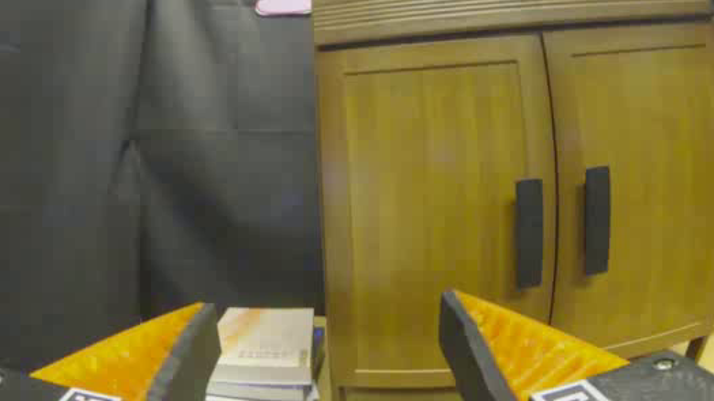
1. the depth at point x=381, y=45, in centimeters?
52.8cm
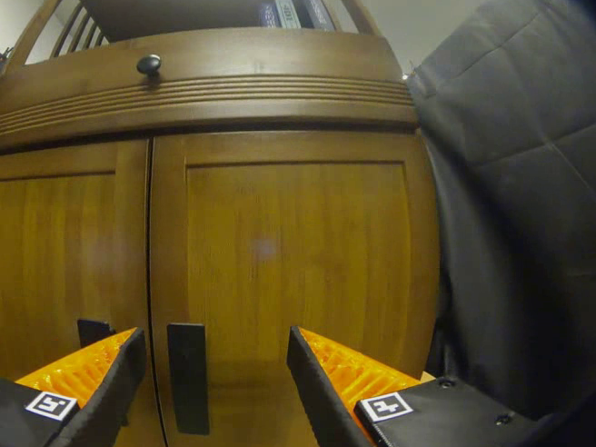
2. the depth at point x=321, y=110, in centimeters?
26.9cm
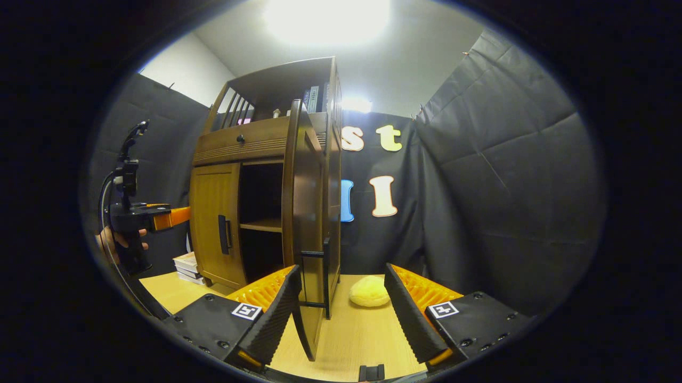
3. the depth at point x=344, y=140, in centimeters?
115.5cm
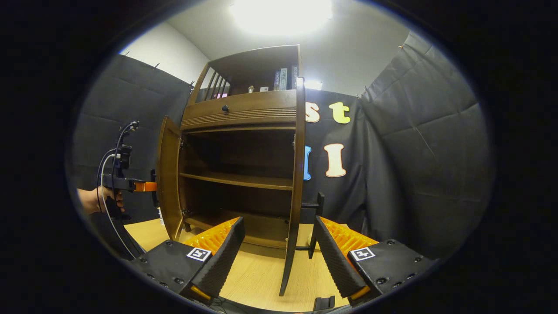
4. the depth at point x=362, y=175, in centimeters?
98.3cm
